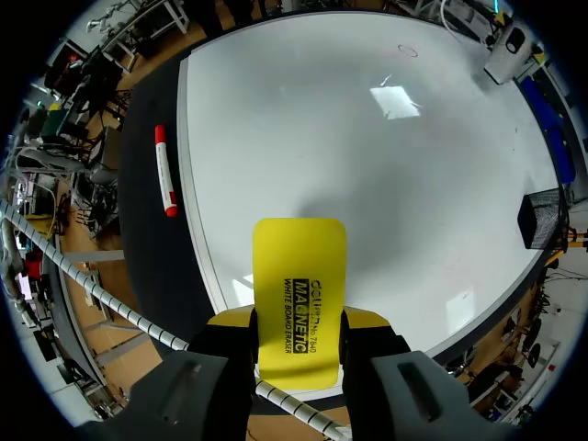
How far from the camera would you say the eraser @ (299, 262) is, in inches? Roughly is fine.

4 in.

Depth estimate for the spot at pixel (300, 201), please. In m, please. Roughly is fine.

Maybe 0.18 m.

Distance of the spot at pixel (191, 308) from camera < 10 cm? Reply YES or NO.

NO

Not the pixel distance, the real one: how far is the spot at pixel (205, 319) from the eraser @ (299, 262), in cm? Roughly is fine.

About 17 cm apart.

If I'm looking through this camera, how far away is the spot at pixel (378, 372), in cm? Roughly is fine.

Around 4 cm.

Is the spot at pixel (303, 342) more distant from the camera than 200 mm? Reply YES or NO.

NO

